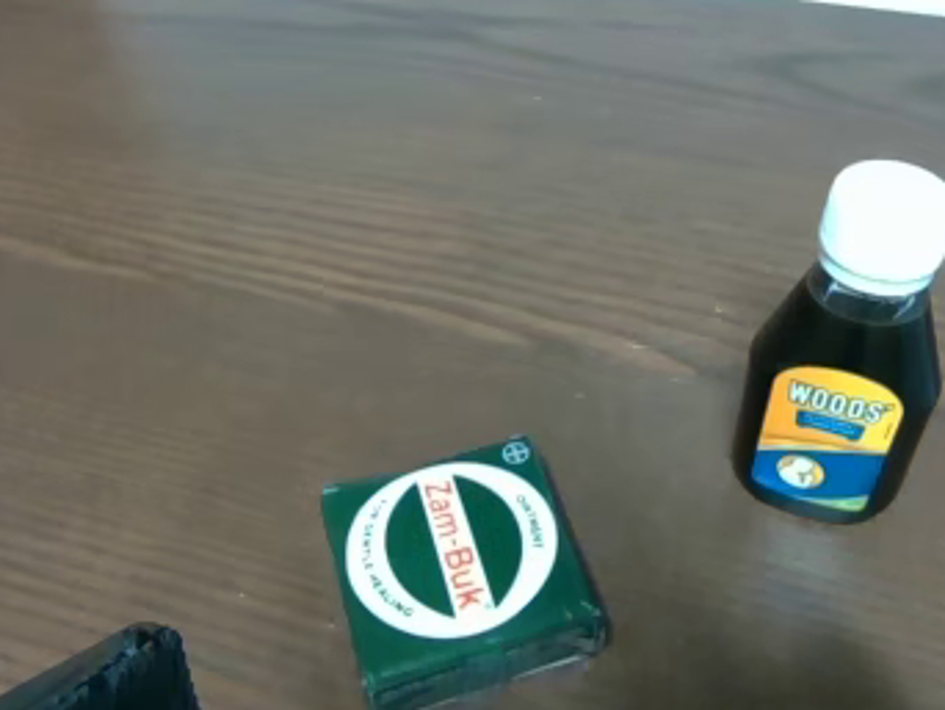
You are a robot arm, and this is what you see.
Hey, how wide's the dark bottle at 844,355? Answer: ~1.8 inches.
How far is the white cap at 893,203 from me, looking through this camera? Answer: ~8.4 inches.
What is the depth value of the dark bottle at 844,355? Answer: ~9.3 inches.
